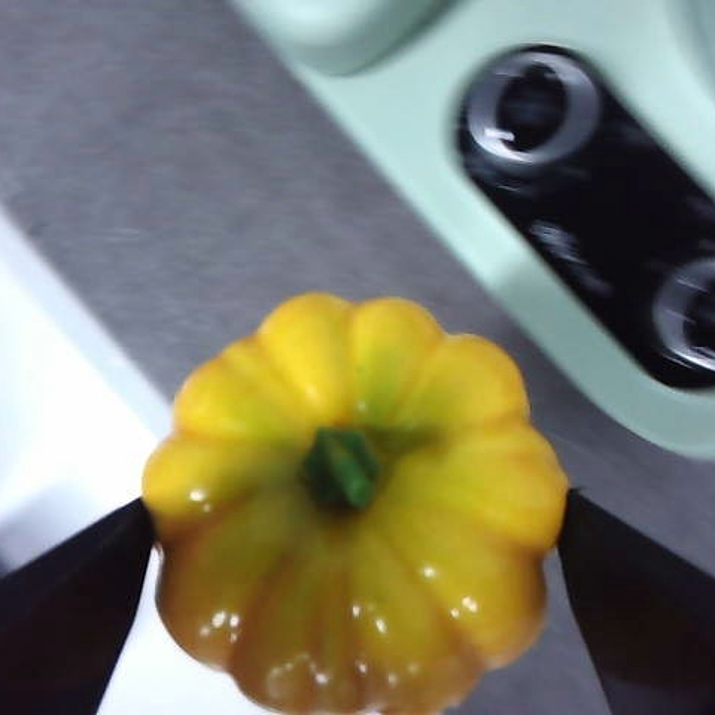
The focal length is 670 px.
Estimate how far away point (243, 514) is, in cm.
11.2
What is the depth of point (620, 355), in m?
0.22
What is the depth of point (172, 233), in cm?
31.4
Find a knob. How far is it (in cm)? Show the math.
Pixel: (535, 103)
Endpoints: (506, 57), (558, 161)
Apparent size = √((558 − 506)² + (161 − 57)²) = 116 px
Real size ≈ 3.5 cm
Distance = focal length × real size / apparent size = 670 × 3.5 / 116 = 20.2 cm
